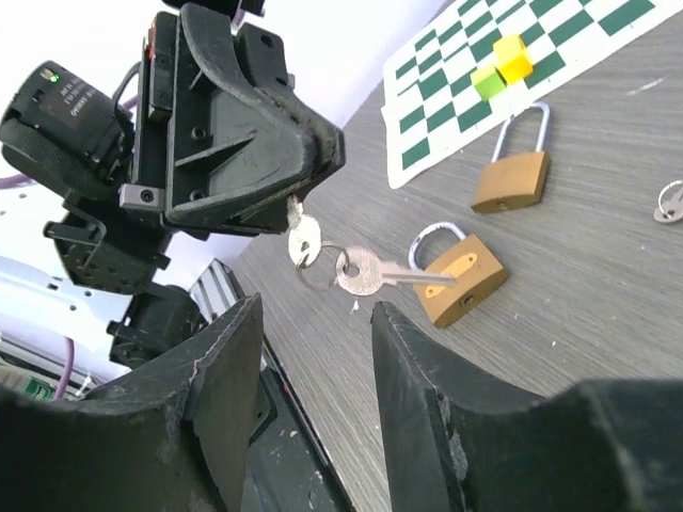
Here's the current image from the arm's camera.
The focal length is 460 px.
For a person standing opposite the camera and facing it, which side of the small silver key at x=676, y=208 is the shackle at x=540, y=106 on from their point of view, left or right? -> right
From the camera's view, a person staring at the small silver key at x=676, y=208 hears 'look at the shackle at x=540, y=106'. Which way do they turn, left or right? -> left
Applying a synthetic depth-of-field filter focused right near the lens, which would lose less detail, the small silver key at x=676, y=208 or the shackle at x=540, y=106? -> the small silver key
